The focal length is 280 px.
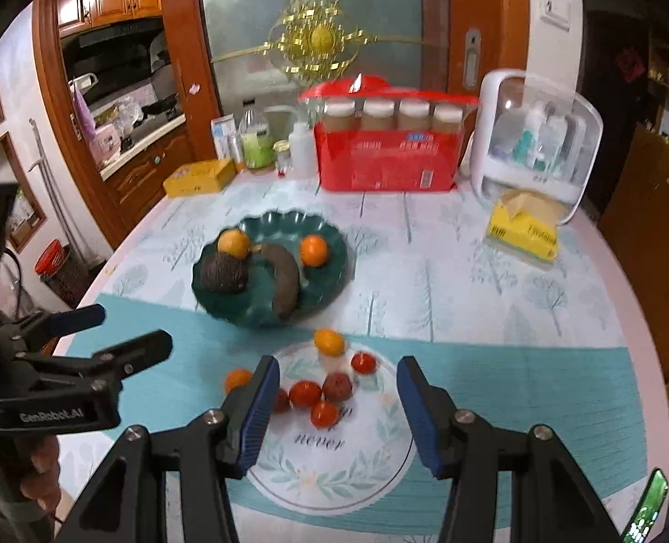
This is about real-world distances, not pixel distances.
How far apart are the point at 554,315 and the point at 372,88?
1.565ft

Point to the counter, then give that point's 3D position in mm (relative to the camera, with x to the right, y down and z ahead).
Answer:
[475,294], at (200, 31, 364)

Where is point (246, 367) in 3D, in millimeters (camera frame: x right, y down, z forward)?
(-106, 115, 312)

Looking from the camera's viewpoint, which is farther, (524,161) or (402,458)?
(524,161)

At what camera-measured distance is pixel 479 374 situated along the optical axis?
0.283 meters

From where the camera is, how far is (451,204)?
1.710 ft

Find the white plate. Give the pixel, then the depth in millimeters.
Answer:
(373, 469), 224 millimeters

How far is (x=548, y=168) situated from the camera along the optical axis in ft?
1.311

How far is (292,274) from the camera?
1.180 feet

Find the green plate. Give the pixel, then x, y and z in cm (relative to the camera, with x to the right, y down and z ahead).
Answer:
(337, 266), at (0.4, -0.6, 39.0)

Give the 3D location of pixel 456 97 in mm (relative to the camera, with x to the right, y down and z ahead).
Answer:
(219, -320, 406)

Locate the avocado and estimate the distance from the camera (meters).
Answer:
[223, 272], 0.357 meters

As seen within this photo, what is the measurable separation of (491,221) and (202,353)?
0.482m

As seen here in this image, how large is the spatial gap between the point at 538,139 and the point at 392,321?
499 mm

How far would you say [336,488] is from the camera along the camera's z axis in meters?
0.212

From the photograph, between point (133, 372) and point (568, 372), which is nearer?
point (133, 372)

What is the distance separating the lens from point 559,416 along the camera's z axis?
0.224 meters

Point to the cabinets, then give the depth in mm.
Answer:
[153, 175], 1334 mm

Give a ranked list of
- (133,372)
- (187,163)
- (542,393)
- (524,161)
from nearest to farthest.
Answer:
1. (133,372)
2. (542,393)
3. (524,161)
4. (187,163)

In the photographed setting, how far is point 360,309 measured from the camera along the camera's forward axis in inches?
14.24

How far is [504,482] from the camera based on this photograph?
0.620 feet

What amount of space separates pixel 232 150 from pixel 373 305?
554 mm

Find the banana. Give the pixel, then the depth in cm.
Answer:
(286,276), 35.5 cm
